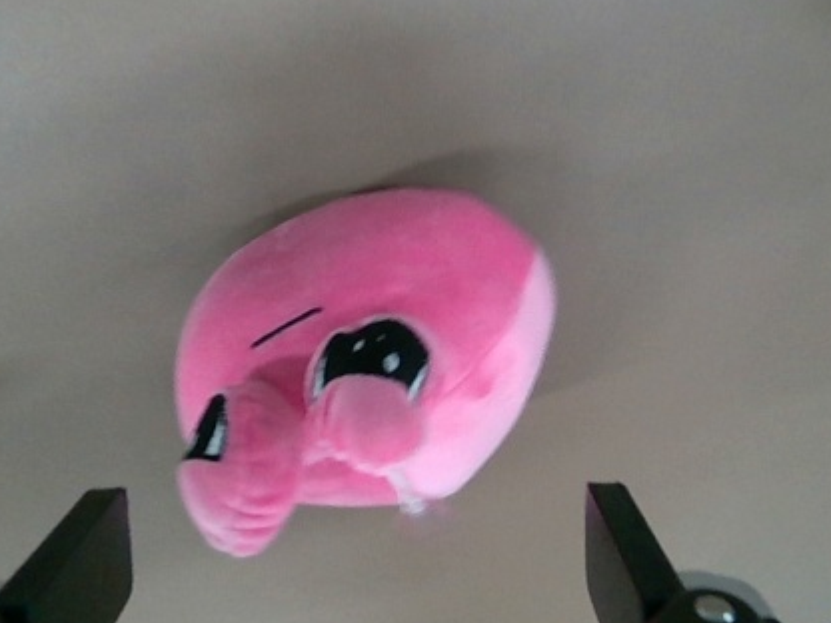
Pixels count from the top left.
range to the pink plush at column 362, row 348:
27.3 cm
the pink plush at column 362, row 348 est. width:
17.5 cm
